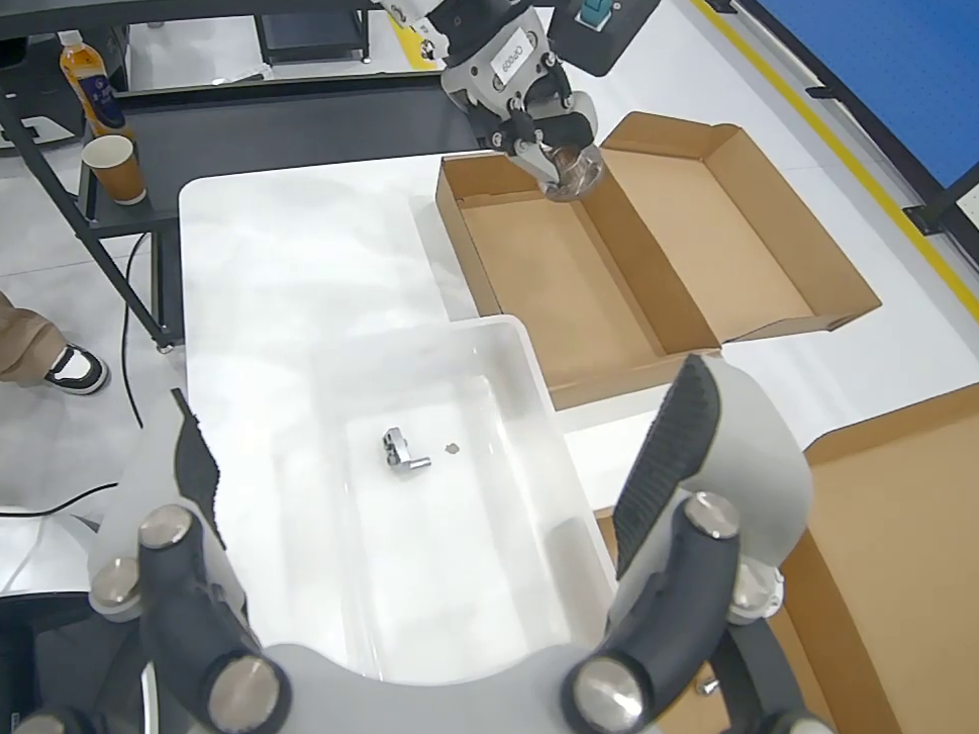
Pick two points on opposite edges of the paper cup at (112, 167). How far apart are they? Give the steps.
Physical size ≈ 10.7 cm
Endpoints: (102, 134), (124, 205)
Size in the image = √((124 - 102)² + (205 - 134)²) = 74 px
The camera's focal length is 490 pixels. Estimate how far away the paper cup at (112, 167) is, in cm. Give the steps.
Distance from the camera = focal length × physical size / size in the image = 490 × 10.7 / 74 = 70.9 cm
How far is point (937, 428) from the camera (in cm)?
40.2
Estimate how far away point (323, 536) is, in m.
0.415
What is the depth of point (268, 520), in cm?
41.3
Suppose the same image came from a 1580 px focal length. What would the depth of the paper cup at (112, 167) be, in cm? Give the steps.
Distance from the camera = focal length × physical size / size in the image = 1580 × 10.7 / 74 = 228.5 cm
